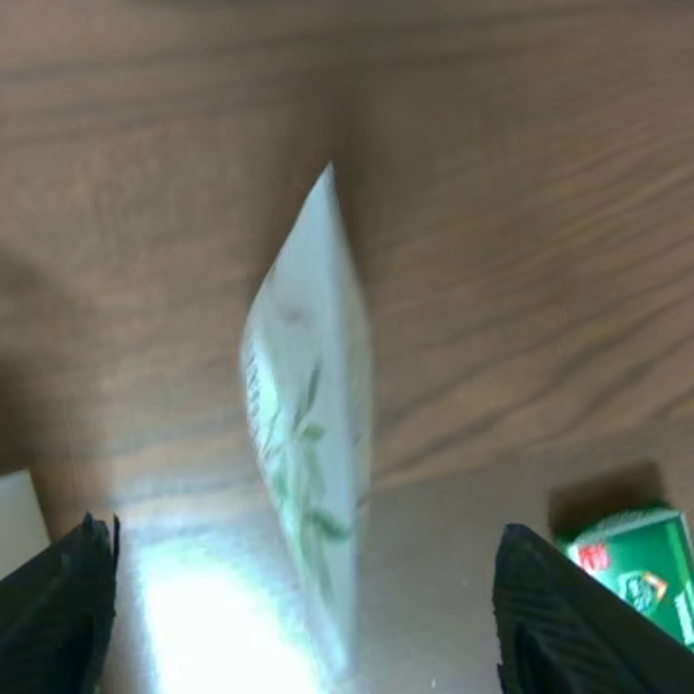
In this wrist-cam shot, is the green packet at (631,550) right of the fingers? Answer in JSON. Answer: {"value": true}
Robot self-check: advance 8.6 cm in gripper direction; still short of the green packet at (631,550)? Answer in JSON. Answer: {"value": true}
